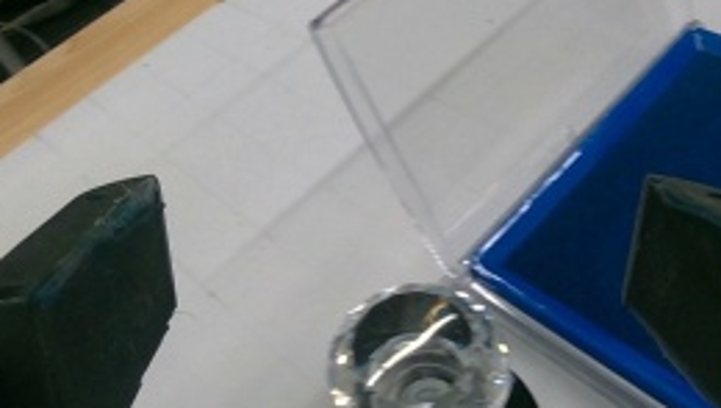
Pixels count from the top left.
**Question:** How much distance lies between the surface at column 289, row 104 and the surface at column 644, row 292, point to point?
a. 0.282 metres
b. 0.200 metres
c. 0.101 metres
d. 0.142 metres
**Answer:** b. 0.200 metres

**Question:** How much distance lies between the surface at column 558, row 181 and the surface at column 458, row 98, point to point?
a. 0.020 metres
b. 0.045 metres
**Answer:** b. 0.045 metres

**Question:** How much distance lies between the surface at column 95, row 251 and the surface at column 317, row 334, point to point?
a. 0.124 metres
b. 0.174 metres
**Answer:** a. 0.124 metres

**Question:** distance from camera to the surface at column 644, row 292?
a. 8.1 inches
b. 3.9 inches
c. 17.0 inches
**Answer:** b. 3.9 inches

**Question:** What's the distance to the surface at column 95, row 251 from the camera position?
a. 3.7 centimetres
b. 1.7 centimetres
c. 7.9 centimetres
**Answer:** c. 7.9 centimetres

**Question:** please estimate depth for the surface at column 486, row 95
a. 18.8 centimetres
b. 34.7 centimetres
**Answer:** a. 18.8 centimetres

